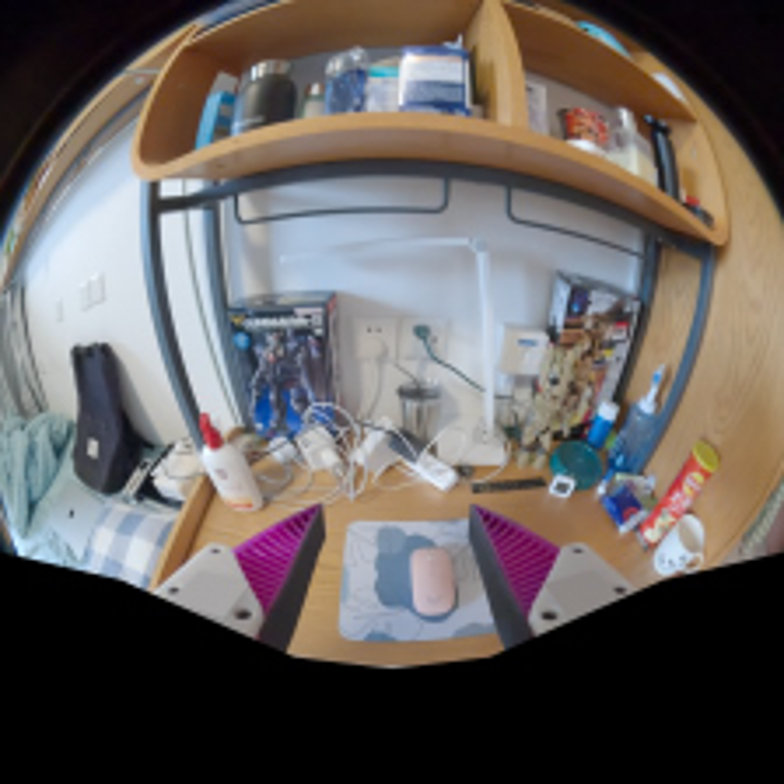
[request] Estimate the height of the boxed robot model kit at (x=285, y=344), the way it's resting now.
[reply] I'd say 0.311 metres.
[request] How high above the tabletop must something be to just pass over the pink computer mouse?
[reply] It reaches 0.049 metres.
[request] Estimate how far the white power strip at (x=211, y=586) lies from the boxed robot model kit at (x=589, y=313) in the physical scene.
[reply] Roughly 0.618 metres in a straight line.
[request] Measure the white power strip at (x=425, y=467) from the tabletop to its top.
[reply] Its top is 0.046 metres up.
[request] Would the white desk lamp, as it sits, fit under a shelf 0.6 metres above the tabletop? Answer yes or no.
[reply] yes
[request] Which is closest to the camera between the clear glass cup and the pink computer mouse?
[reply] The nearer one is the pink computer mouse.
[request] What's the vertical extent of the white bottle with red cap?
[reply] Its top is 0.170 metres up.
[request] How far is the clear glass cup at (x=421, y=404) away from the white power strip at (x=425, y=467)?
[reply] ~0.115 metres
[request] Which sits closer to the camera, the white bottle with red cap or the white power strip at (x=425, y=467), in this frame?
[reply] The white bottle with red cap, I think.
